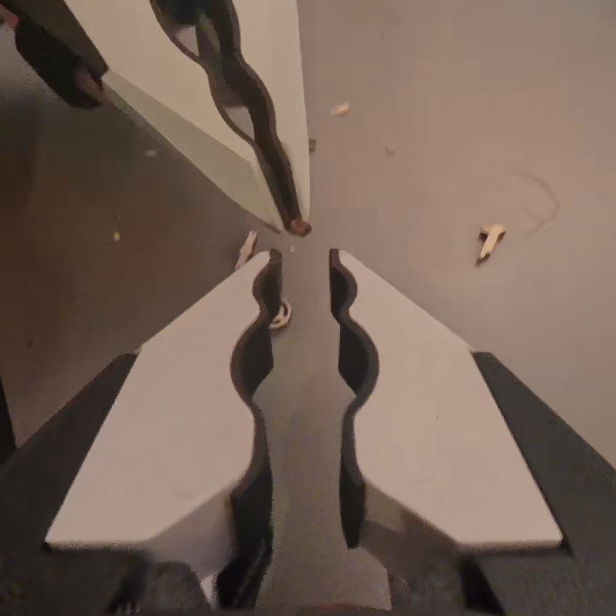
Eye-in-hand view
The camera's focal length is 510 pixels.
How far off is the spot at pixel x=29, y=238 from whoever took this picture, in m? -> 0.224
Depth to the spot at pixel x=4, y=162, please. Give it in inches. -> 9.6
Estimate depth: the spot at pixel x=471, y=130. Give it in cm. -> 22.7
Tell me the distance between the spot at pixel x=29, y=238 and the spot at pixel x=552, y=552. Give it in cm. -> 23.0
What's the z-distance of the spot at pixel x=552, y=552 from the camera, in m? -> 0.063
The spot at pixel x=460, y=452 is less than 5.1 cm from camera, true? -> No
